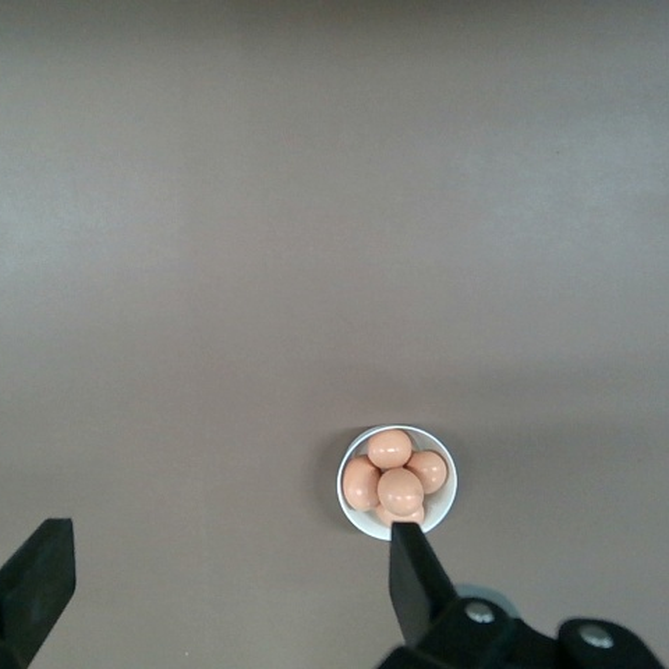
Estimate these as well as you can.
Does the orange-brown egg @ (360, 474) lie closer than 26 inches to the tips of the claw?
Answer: Yes.
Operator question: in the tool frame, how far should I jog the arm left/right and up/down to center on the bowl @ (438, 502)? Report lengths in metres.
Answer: 0.180 metres right and 0.149 metres down.
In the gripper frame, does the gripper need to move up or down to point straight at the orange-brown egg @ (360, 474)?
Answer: Down.
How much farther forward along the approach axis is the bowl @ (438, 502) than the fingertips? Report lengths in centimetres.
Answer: Approximately 35.8 centimetres.
